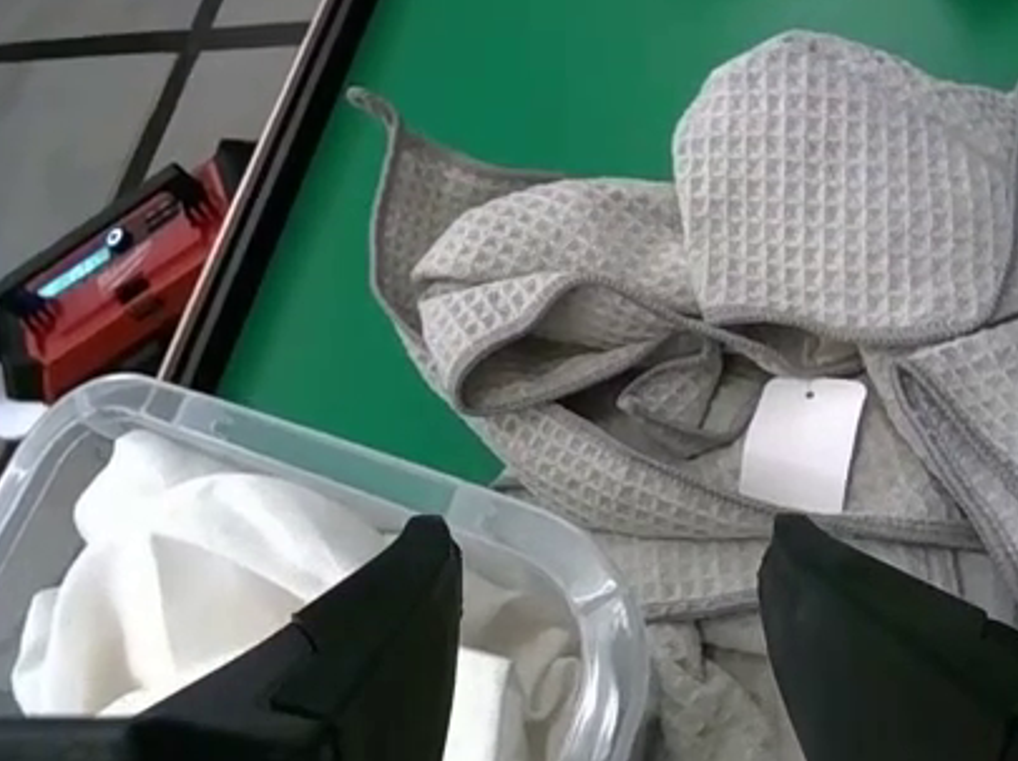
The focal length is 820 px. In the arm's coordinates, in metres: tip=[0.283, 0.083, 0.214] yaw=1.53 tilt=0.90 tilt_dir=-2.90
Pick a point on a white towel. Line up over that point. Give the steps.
White towel: pixel (202, 561)
Spot straight below the gripper: (761, 735)
Error right in the picture ≈ -0.107 m
Error up in the picture ≈ 0.026 m
Picture right, in the arm's axes = (cos(yaw), sin(yaw)) = (cos(1.53), sin(1.53)) = (0.041, 0.999)
Picture up, in the arm's axes = (-sin(yaw), cos(yaw)) = (-0.999, 0.041)
Move = error right * picture right + error up * picture up = -0.107 * (0.041, 0.999) + 0.026 * (-0.999, 0.041) = (-0.030, -0.106) m
New position = tip + move = (0.283, 0.083) + (-0.030, -0.106) = (0.253, -0.023) m
Distance to move = sqrt((-0.030)^2 + (-0.106)^2) = 0.110 m
Lined up to begin with (within 0.02 m)? 0.110 >= 0.02, so no
